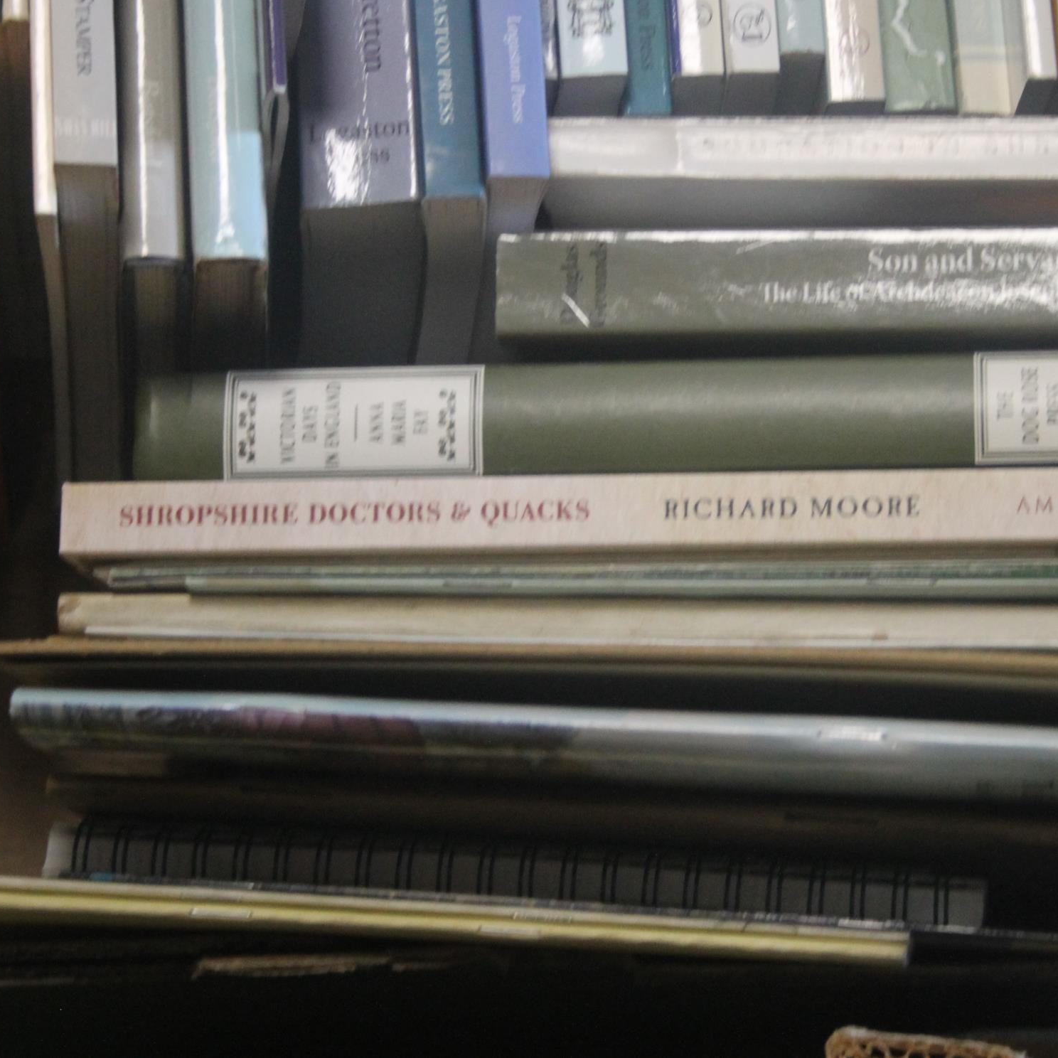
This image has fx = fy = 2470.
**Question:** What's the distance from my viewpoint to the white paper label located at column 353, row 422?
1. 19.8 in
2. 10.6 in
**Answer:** 1

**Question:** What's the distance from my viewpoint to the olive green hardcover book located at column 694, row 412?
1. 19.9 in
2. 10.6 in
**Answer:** 1

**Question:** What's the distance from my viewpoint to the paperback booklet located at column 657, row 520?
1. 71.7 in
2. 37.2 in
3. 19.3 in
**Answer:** 3

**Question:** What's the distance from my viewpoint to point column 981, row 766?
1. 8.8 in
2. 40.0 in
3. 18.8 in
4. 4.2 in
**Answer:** 3

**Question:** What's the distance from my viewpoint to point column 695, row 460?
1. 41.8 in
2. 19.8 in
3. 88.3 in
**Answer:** 2

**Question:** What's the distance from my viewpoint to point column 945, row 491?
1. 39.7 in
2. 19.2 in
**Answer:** 2

